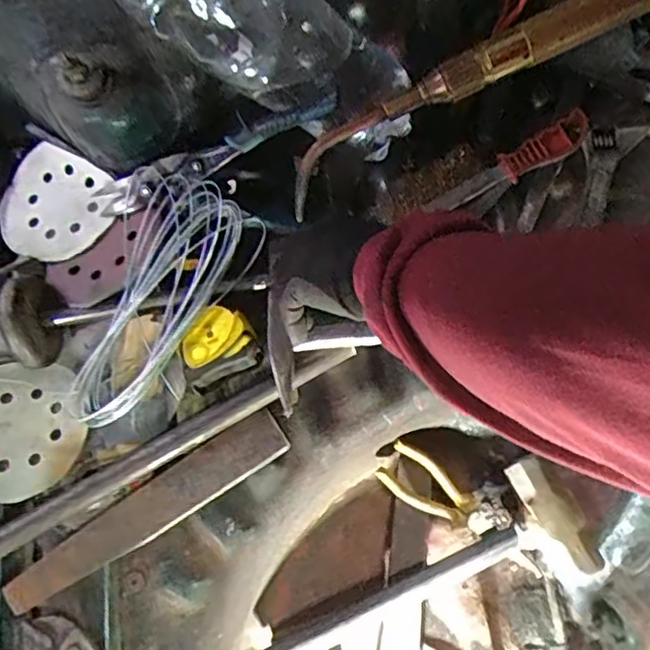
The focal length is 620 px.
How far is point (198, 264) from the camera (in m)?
0.507
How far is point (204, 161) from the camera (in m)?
0.531
